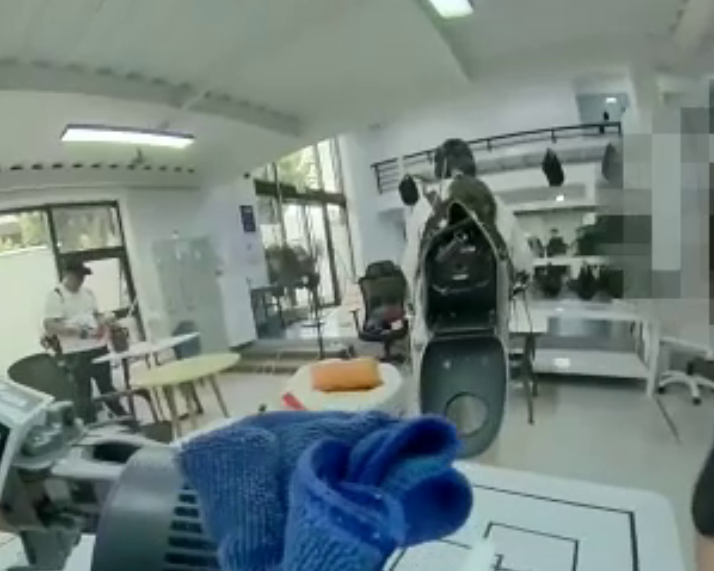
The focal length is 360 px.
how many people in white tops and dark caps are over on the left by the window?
just one
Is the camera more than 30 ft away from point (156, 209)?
no
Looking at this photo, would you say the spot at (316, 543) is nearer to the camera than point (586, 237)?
yes
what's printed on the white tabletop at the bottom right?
It has dark rectangular outlines, one inside another.
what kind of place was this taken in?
a bright indoor workspace with tables and chairs
